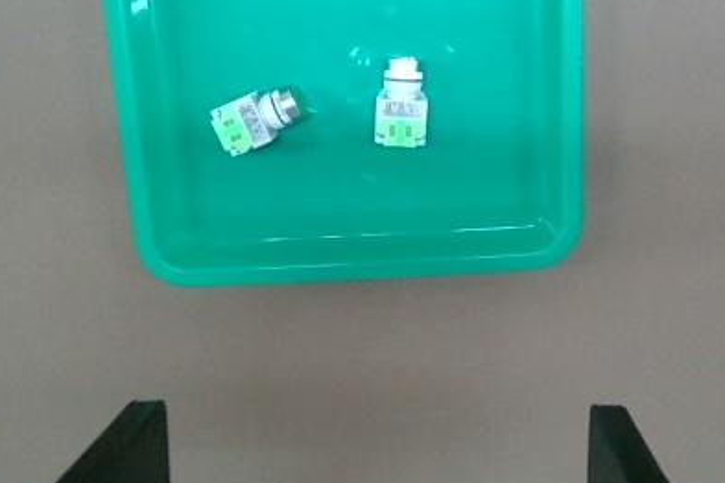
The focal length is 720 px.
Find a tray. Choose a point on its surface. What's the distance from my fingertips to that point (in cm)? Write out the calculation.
Where the fingertips would meet: at (381, 420), depth ≈ 16.4 cm
Tray: at (349, 255), depth ≈ 54.3 cm
Forward = object depth - fingertip depth = 54.3 - 16.4 = 37.9 cm
Right of the fingertips ≈ -4.8 cm
Down from the fingertips ≈ 1.8 cm
Total distance = sqrt(forward^2 + right^2 + down^2) = sqrt(37.9^2 + (-4.8)^2 + 1.8^2) = 38.2 cm
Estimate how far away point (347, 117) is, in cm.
54.5
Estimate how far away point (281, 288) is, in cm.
57.1
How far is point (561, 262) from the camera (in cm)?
57.4
